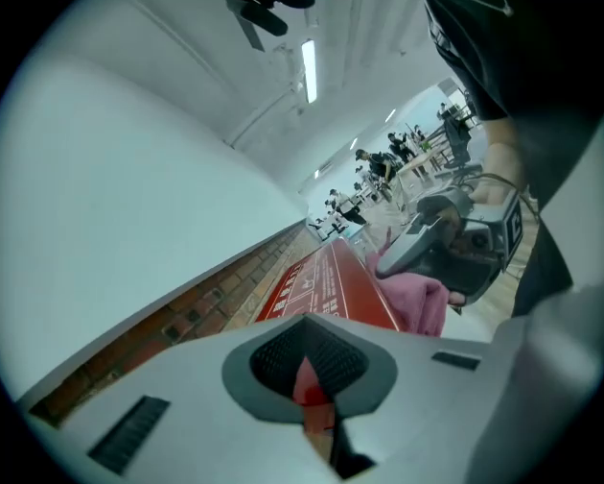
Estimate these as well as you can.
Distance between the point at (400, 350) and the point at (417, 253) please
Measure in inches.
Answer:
5.3
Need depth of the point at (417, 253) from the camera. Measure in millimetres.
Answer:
142
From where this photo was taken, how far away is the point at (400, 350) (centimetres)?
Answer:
4.9
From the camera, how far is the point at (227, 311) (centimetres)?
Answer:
41.9
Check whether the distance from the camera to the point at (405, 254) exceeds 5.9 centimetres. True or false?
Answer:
true
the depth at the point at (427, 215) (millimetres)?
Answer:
160
